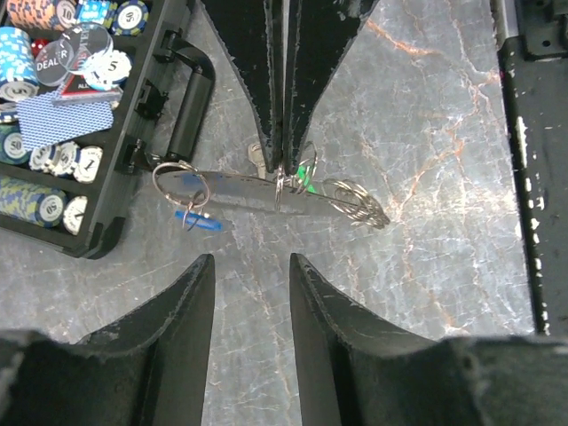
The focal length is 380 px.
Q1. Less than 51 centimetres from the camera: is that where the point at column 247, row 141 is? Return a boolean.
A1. true

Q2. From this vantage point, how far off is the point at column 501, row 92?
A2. 35.9 centimetres

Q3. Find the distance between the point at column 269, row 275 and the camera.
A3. 36.4 centimetres

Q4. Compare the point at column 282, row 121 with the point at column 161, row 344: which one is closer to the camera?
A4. the point at column 161, row 344

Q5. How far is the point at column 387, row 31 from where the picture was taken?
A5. 38.8 centimetres

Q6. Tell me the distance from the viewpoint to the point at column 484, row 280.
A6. 33.3 centimetres

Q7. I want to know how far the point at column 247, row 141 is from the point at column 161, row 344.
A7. 34.0 centimetres

